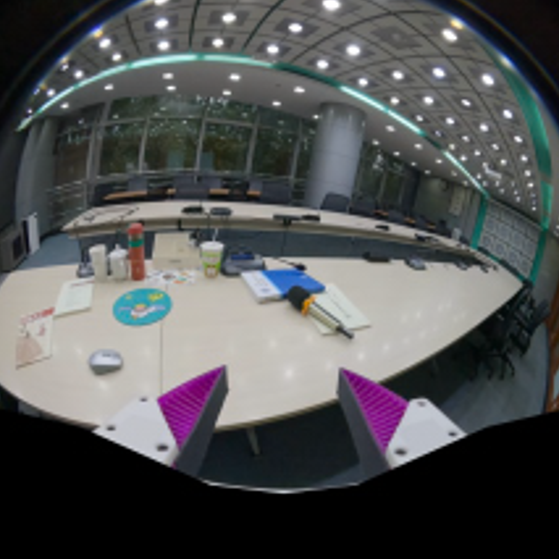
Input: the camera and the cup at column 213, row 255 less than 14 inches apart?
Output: No
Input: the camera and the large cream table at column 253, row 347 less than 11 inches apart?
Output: No
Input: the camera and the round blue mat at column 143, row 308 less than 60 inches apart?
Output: Yes
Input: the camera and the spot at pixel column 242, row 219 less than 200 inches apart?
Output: Yes
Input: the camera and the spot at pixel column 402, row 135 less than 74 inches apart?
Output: No
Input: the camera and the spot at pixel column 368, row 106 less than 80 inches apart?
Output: No
